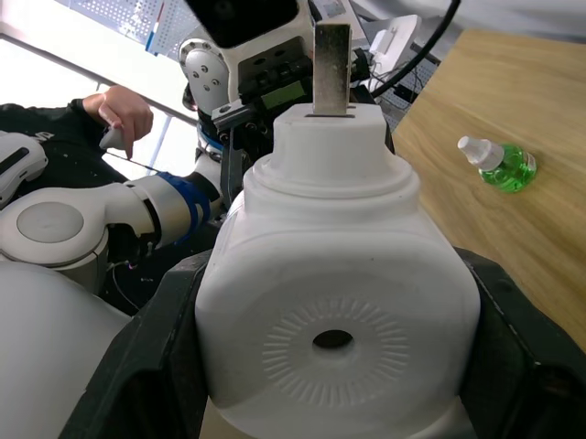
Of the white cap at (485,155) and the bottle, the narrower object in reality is the white cap.
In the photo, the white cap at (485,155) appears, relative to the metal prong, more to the right.
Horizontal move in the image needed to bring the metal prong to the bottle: right.
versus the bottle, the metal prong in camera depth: closer
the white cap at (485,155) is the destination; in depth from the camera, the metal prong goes farther
